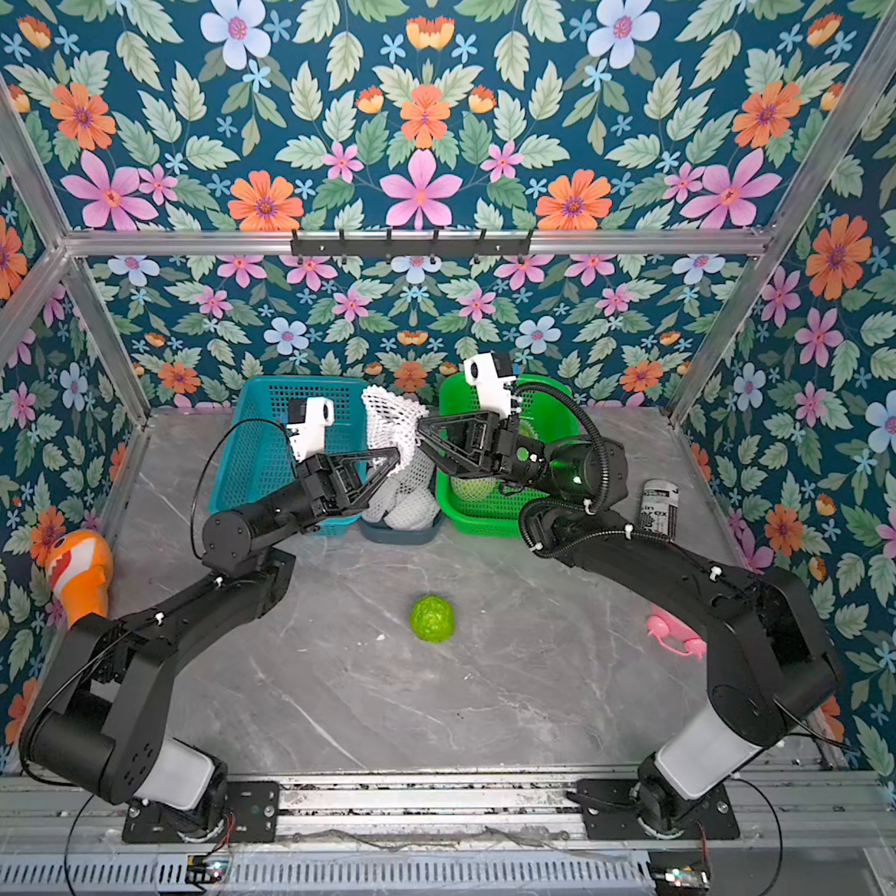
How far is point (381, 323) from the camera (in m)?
1.096
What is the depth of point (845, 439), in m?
0.832
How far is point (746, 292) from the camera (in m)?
1.007
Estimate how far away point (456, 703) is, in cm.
84.9
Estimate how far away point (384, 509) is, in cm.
103.9
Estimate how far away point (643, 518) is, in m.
1.021
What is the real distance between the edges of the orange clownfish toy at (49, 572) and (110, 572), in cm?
10.3
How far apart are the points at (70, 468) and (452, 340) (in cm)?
76.2
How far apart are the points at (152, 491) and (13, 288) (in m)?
0.419
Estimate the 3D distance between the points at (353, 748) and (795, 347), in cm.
94.9
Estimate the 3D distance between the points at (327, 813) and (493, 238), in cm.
91.3
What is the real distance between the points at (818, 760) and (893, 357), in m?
0.576
